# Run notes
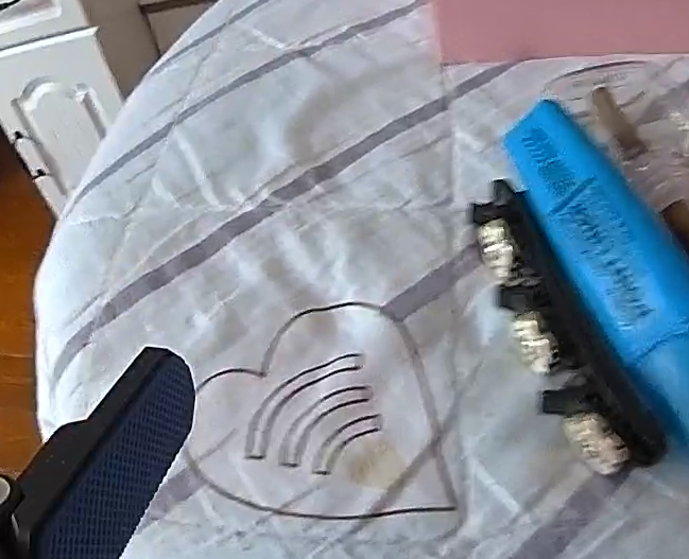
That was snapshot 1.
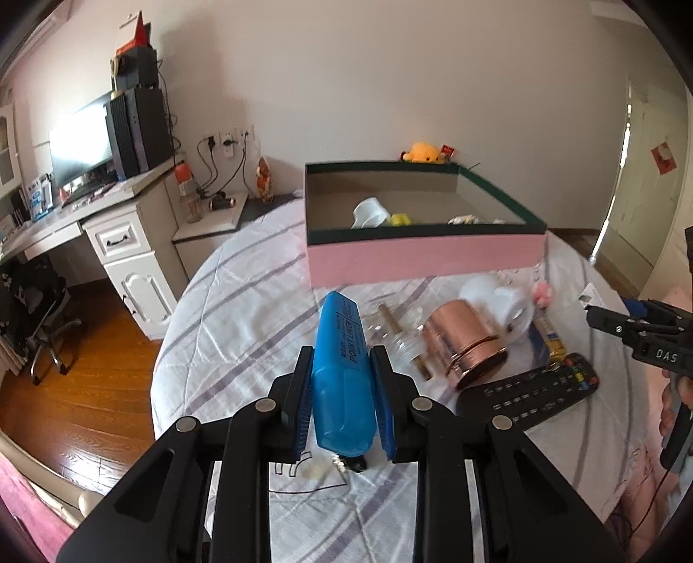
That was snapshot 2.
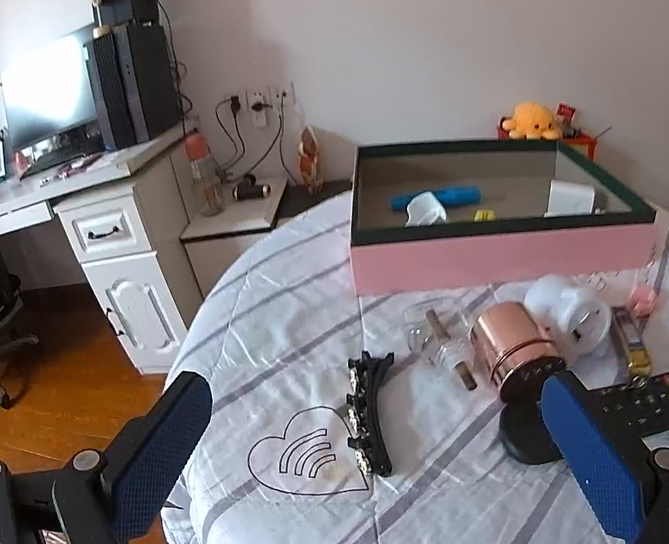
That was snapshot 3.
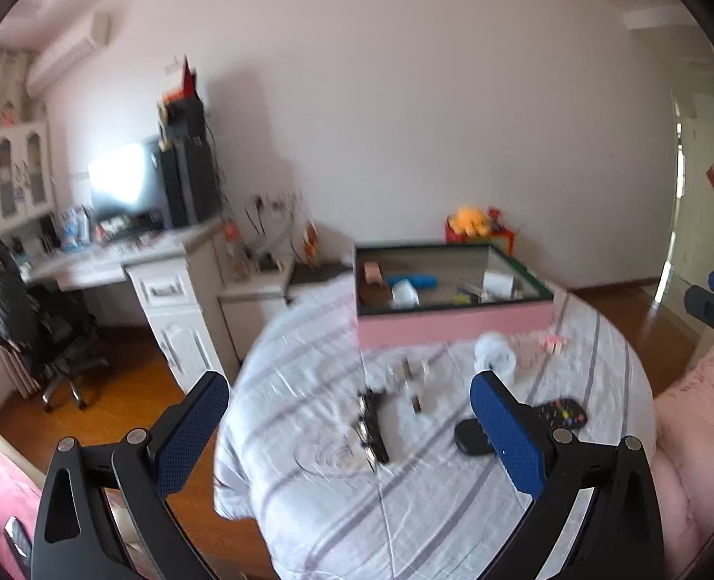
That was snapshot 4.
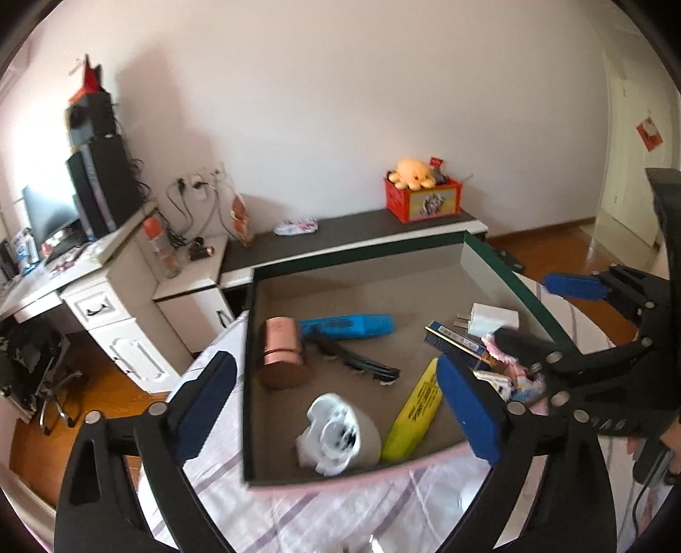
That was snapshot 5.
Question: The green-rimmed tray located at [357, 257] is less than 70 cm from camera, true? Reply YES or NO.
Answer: YES

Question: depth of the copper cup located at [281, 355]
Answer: 20.9 cm

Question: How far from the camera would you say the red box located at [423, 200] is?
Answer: 107.8 cm

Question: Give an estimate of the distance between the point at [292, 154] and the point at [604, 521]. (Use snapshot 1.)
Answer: 15.1 cm

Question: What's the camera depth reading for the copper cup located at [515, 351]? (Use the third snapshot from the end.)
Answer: 20.3 cm

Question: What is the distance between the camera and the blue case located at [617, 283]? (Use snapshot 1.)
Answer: 13.9 cm

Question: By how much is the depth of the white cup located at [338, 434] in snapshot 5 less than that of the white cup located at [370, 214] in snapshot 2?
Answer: 10.6 cm

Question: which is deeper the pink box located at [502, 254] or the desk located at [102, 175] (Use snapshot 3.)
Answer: The desk

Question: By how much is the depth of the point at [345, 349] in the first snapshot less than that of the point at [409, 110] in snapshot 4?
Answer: 105.5 cm

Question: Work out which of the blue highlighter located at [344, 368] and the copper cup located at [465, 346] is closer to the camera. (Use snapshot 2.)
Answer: The blue highlighter

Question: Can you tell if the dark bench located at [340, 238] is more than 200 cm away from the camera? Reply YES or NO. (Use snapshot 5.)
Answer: NO

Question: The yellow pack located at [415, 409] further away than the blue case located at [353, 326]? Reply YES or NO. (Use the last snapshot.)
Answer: NO

